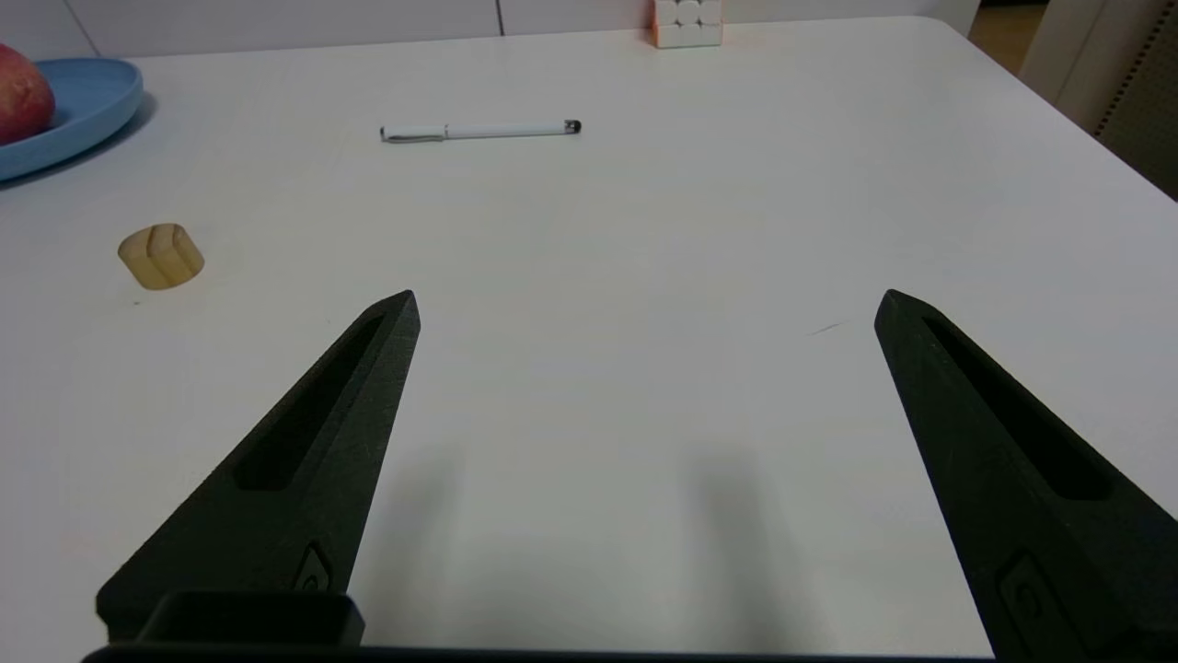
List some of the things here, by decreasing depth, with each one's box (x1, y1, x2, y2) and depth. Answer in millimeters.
blue plate: [0, 58, 143, 181], 493 mm
white pen: [380, 120, 582, 144], 415 mm
wooden block: [118, 224, 204, 290], 300 mm

